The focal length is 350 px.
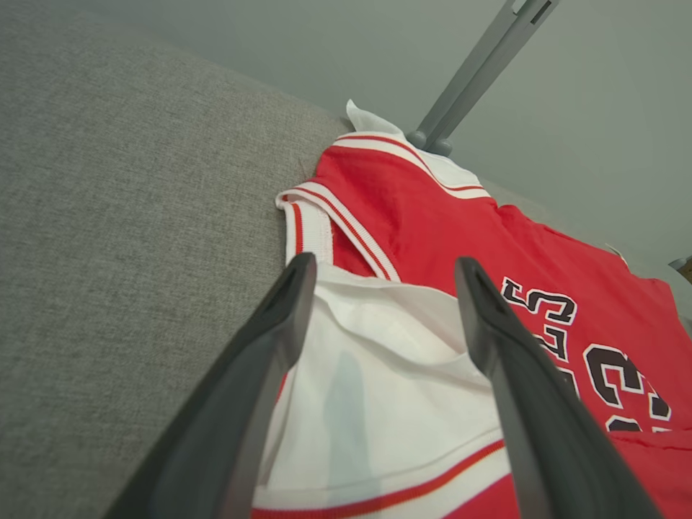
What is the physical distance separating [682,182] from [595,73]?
38.3cm

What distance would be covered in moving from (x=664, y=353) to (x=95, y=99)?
41.2 cm

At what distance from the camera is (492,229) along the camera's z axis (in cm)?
24.2

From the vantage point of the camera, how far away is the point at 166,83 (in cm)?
19.8

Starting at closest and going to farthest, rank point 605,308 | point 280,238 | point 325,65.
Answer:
point 280,238
point 605,308
point 325,65

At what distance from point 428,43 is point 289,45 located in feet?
0.63

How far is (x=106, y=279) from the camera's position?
127mm

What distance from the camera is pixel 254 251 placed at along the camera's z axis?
0.16 meters

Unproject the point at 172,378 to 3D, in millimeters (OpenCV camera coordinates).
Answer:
(-56, 39, 119)

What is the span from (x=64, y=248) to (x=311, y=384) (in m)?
0.10

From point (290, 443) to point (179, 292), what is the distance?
0.07 m

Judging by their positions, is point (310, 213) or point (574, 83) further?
point (574, 83)

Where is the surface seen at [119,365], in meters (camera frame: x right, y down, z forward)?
(-0.070, 0.033, 0.115)

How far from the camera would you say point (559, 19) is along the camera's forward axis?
448mm

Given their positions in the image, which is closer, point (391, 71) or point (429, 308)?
point (429, 308)

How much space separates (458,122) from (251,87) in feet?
1.44

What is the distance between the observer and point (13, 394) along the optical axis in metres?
0.10

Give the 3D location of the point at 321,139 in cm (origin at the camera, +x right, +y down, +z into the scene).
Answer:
(-1.6, -7.9, 23.2)

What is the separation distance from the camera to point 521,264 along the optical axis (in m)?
0.23

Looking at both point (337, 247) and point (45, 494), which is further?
point (337, 247)

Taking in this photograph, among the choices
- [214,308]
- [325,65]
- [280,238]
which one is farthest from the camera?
[325,65]

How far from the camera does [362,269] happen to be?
0.17 m

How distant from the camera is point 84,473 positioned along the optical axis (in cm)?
9.8
